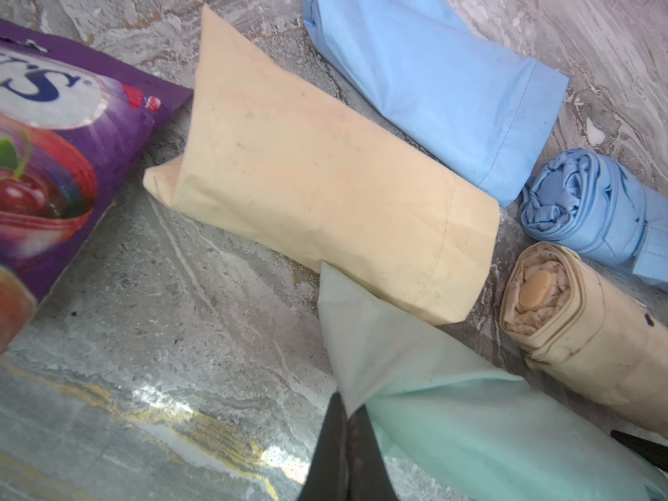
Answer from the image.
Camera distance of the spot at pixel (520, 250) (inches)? ~7.2 in.
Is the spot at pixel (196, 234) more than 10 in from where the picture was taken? No.
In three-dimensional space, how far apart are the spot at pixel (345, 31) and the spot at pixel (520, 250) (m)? ~0.164 m.
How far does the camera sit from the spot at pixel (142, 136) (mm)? ~123 mm.
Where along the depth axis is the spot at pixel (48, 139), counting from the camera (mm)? ~101 mm.
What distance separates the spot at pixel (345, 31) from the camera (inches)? ~5.7 in.
